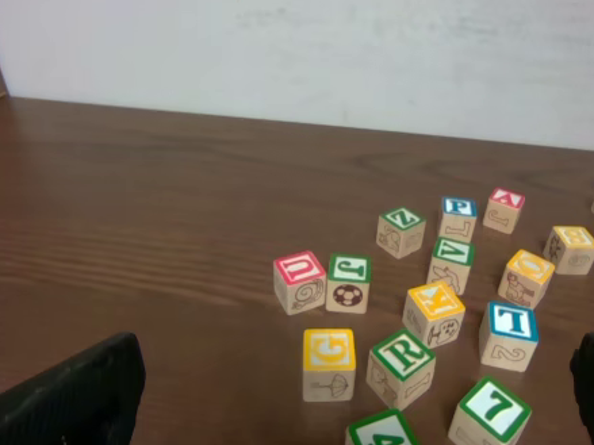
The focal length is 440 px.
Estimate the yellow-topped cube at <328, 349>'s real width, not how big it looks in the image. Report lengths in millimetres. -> 29 millimetres.
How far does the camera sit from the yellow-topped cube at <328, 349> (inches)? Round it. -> 10 inches.
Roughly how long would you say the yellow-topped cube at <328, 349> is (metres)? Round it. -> 0.04 metres.
